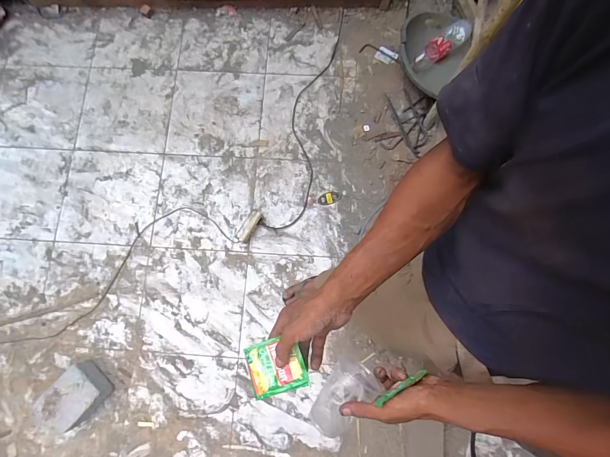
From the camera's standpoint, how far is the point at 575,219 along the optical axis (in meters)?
0.242

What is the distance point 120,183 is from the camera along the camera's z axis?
4.710 ft

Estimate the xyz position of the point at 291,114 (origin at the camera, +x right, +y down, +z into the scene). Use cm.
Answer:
(-5.6, -49.0, 147.7)

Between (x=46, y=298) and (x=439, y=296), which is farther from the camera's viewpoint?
(x=46, y=298)

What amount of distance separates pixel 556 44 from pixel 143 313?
142.1 cm

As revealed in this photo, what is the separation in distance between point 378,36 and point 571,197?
5.025ft

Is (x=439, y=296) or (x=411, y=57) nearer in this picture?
(x=439, y=296)

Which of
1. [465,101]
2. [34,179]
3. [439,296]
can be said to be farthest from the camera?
[34,179]

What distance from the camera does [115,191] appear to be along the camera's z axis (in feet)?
4.690

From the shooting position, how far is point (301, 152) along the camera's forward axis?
4.751 ft

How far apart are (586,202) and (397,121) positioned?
1322 millimetres

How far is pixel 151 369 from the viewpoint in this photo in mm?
1278

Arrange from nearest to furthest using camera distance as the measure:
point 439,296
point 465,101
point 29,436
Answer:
point 465,101 < point 439,296 < point 29,436

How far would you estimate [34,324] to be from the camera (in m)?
1.323

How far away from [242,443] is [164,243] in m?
0.794

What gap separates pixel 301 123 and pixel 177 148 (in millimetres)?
536

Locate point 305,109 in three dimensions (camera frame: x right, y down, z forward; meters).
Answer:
(0.003, -0.511, 1.483)

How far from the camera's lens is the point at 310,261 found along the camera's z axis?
4.416 ft

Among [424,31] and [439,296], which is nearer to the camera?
[439,296]

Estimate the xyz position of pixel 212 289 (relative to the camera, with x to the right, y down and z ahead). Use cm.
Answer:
(-35.8, 23.8, 133.2)

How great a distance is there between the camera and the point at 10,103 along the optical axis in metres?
1.537

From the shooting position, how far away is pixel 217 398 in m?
1.257

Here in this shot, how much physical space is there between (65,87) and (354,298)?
1726mm
